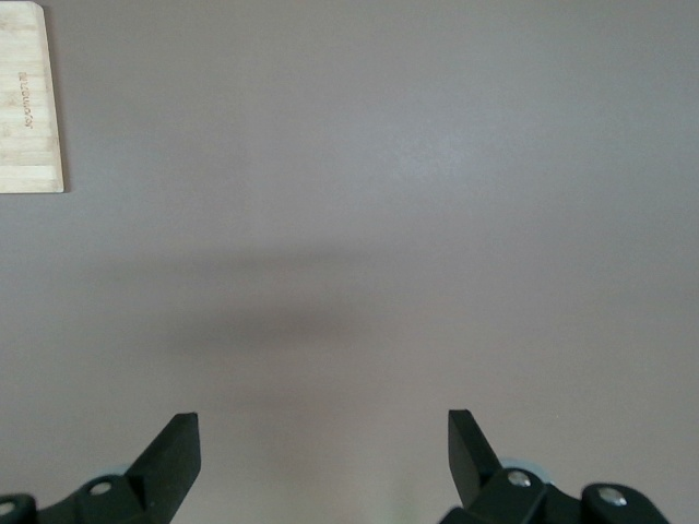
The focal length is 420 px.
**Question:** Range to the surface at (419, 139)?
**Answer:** 0.566m

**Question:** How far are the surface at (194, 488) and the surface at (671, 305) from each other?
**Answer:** 0.758m

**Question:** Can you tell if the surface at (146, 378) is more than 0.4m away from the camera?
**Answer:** yes

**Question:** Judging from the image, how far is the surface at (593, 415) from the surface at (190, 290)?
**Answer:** 0.619m

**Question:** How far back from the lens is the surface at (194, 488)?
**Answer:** 0.653m

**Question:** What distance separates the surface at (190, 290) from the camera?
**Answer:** 0.605m

